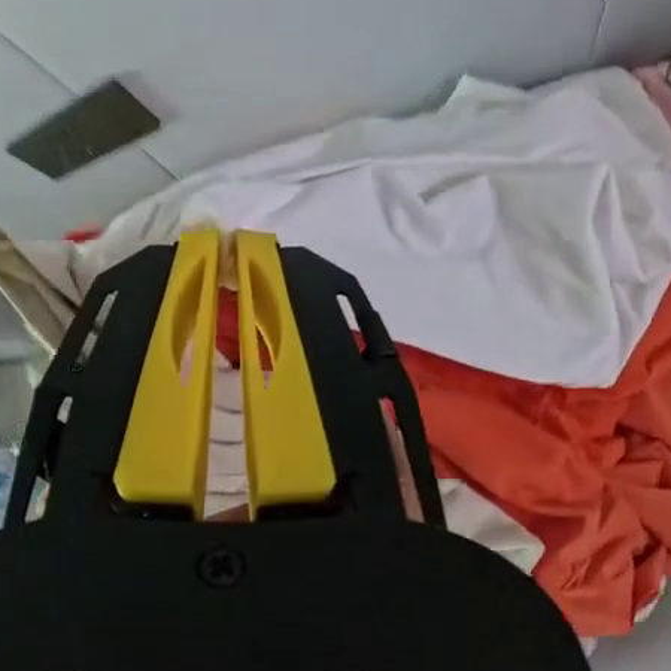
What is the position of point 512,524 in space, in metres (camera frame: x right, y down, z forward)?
(0.109, 0.114, 0.236)

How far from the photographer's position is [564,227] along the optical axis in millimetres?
268

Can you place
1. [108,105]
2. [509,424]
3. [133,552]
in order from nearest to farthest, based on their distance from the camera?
1. [133,552]
2. [509,424]
3. [108,105]

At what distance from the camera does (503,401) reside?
0.859 feet

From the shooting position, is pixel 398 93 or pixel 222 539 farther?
pixel 398 93

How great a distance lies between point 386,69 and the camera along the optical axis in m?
0.39

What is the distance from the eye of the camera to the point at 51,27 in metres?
0.23

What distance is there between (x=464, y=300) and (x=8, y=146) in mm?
514

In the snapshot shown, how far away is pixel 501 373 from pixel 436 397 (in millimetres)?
47

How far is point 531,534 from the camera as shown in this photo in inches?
9.10

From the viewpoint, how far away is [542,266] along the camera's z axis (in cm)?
27.2

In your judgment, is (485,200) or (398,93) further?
(398,93)

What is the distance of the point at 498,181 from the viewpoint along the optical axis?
0.28 metres

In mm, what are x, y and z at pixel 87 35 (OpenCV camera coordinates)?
(-209, -261, 254)

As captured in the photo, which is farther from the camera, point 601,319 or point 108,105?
point 108,105

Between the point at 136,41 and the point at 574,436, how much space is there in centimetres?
46.8

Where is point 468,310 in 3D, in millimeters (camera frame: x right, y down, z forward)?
(89, -14, 275)

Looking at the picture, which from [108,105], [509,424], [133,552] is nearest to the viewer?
[133,552]

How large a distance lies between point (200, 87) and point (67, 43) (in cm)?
14.4

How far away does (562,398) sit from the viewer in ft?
0.87

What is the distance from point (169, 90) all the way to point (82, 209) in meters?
0.28

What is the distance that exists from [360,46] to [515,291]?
281mm

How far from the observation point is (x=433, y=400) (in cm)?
25.6
